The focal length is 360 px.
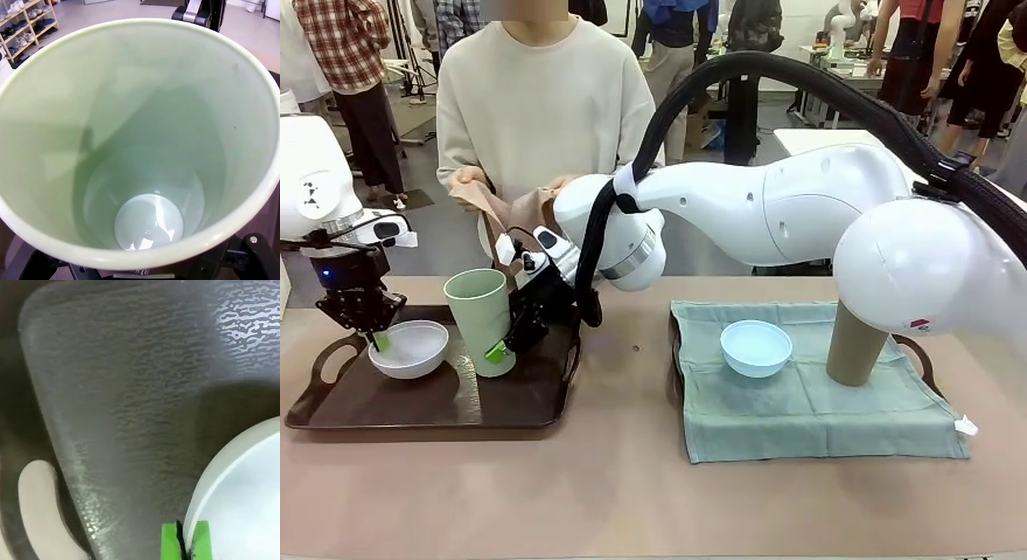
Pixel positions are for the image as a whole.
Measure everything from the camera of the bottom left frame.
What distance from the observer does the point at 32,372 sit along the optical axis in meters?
0.166

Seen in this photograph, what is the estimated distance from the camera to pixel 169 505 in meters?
0.197

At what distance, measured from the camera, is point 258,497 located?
6.77 inches

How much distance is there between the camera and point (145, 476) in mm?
189

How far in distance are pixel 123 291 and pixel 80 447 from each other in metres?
0.078

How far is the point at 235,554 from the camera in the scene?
0.175m

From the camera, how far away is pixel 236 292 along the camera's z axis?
0.157 m

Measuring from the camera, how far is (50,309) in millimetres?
155

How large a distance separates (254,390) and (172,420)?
0.044 meters

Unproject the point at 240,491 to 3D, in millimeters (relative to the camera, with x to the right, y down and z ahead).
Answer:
(48, 35, 170)

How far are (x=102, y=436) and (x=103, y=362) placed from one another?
0.123 feet

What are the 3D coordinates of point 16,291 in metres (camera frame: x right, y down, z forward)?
(-0.056, -0.057, 0.150)

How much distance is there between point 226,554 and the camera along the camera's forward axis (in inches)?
6.81

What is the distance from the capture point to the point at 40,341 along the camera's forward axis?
6.32 inches

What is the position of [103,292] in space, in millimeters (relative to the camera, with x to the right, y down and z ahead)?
(-16, -56, 154)

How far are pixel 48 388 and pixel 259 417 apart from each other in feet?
0.349

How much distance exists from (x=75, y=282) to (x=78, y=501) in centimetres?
11.3

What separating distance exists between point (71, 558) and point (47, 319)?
0.139 m
